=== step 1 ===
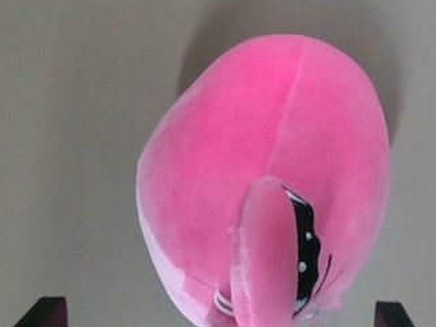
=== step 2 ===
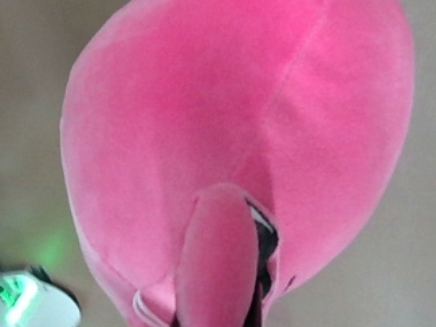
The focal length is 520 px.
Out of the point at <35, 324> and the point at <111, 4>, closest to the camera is the point at <111, 4>.
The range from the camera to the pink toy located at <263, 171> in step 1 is 23.6 centimetres.
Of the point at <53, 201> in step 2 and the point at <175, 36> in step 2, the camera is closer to the point at <175, 36> in step 2.
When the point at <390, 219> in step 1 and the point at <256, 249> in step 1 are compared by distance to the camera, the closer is the point at <256, 249> in step 1.
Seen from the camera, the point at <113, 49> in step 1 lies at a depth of 37.6 centimetres.
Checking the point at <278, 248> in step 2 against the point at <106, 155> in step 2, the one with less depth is the point at <278, 248> in step 2.
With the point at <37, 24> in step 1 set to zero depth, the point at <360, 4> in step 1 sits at -6.9 centimetres.
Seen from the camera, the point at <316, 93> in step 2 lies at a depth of 17.5 centimetres.
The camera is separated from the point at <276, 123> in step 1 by 25.0 centimetres.
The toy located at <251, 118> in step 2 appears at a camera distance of 16.8 centimetres.
